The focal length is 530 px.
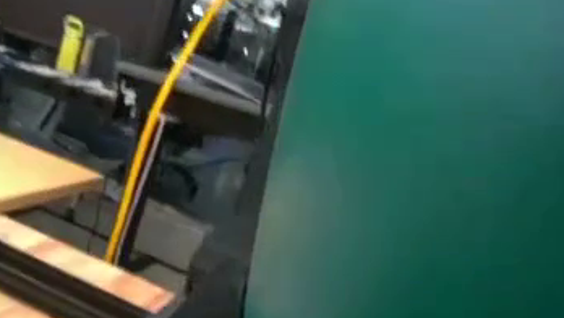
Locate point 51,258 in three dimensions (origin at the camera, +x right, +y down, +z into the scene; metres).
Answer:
(-0.324, 0.139, 0.694)

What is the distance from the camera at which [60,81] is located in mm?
2060

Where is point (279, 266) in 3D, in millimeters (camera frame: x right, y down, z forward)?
(-1, 14, 68)

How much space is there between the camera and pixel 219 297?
0.261ft

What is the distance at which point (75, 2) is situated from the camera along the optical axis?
10.100 ft

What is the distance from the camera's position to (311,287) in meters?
0.062

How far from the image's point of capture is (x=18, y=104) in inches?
120.14

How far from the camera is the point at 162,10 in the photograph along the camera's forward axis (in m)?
0.945

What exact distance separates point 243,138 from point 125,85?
0.244m

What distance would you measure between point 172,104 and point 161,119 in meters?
0.043

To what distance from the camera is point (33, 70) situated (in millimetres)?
2027

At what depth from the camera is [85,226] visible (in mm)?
2581

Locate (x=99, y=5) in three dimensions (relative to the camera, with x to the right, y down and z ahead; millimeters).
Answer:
(-1092, -917, 3063)

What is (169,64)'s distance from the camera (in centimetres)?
97.3
